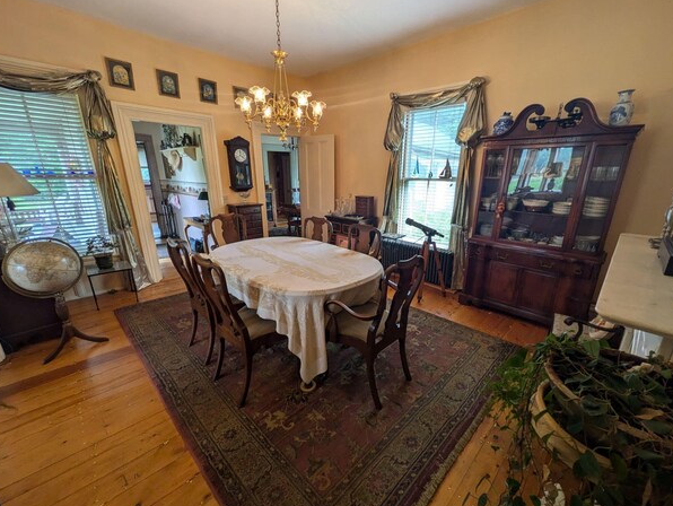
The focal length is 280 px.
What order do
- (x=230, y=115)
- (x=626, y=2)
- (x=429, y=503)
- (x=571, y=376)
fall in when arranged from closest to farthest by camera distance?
(x=571, y=376), (x=429, y=503), (x=626, y=2), (x=230, y=115)

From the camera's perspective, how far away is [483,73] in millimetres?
2986

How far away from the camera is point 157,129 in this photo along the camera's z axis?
584 cm

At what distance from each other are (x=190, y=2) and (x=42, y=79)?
159 centimetres

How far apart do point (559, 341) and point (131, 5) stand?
4.16 m

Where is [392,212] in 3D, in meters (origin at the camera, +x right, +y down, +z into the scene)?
(0.79, -0.55, 3.95)

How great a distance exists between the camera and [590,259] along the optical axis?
232 centimetres

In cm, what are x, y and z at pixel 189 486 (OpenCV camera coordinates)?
(-72, 114, 138)

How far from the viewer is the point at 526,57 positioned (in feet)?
8.92

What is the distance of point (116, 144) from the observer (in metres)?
3.39

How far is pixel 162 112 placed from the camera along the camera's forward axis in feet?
11.8

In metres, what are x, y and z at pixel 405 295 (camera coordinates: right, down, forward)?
(0.43, 0.26, 1.71)

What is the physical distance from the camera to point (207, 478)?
1.41 m

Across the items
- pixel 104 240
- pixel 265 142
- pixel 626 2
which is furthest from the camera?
pixel 265 142

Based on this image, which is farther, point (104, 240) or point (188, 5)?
point (104, 240)

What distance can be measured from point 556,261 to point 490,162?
1177 mm

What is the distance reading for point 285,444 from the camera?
1563mm

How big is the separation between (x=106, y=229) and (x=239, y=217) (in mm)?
1558

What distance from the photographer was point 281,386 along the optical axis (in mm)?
1982

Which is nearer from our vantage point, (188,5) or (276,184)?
(188,5)

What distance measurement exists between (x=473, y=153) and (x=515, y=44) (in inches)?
40.0

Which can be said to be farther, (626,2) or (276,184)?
(276,184)

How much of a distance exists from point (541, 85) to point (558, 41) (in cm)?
35
